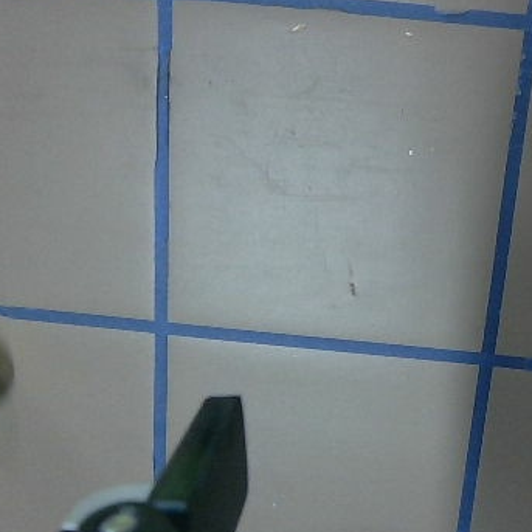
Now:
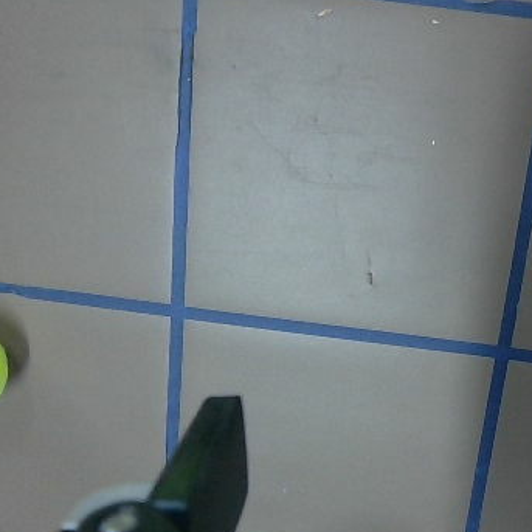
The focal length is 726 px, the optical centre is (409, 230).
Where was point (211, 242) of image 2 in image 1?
[193, 258]
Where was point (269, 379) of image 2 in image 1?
[254, 393]
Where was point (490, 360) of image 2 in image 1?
[475, 367]
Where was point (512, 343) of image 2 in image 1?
[496, 350]
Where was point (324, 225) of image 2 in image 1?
[305, 238]
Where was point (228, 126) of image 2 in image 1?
[207, 142]
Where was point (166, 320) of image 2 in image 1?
[151, 336]
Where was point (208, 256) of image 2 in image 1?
[190, 272]
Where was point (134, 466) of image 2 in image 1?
[122, 484]
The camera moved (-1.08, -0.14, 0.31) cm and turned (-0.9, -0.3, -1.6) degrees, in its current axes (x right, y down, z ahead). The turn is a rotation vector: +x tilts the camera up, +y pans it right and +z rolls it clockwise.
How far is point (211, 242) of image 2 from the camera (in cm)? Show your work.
Match in image 1: (193, 258)
Lens distortion: small
Without the rotation = (193, 258) rotated by (0.9, 0.3, 1.6) degrees = (197, 241)
Parallax in x = 197 - 211 = -14 px
Pixels from centre = 197 - 409 = -212 px
Depth = (focal length × move right - pixels from centre × move ahead) / parallax = (726 × (-1.08) - (-212) × 0.31) / (-14) = (-784.08 - (-65.72)) / (-14) = -718.36 / (-14) = 51.3 cm
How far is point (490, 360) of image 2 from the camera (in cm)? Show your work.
Match in image 1: (475, 367)
Lens distortion: small
Without the rotation = (475, 367) rotated by (0.9, 0.3, 1.6) degrees = (475, 357)
Parallax in x = 475 - 490 = -15 px
Pixels from centre = 475 - 409 = 66 px
Depth = (focal length × move right - pixels from centre × move ahead) / parallax = (726 × (-1.08) - 66 × 0.31) / (-15) = (-784.08 - 20.46) / (-15) = -804.54 / (-15) = 53.6 cm
